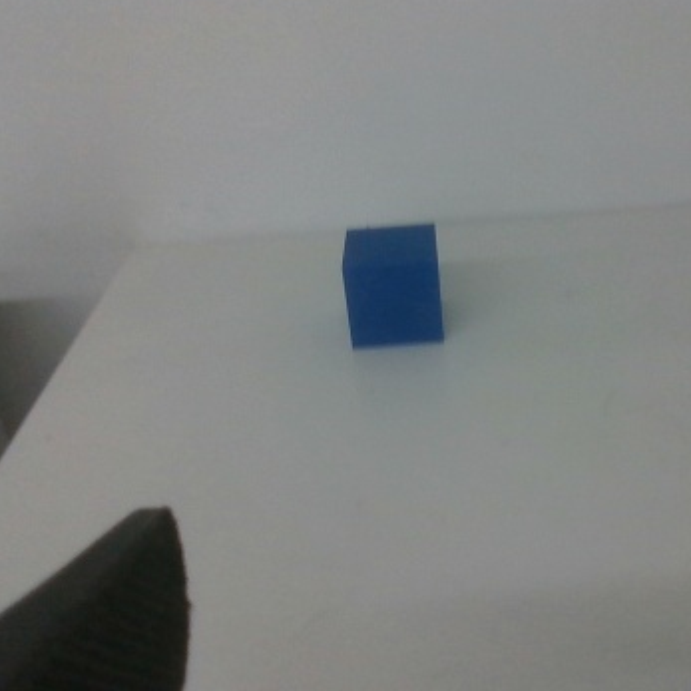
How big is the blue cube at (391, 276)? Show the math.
Physical size ≈ 6.7 cm
Endpoints: (387, 228), (397, 345)
Size in the image = sqrt((397 - 387)^2 + (345 - 228)^2) = 117 px
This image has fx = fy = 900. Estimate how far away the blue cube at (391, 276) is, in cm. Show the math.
Distance = focal length * physical size / size in the image = 900 * 6.7 / 117 = 51.5 cm
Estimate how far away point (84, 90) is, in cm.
58.8
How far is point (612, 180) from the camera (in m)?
0.627
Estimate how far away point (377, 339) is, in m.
0.493
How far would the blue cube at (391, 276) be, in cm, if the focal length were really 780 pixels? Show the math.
Distance = focal length * physical size / size in the image = 780 * 6.7 / 117 = 44.7 cm
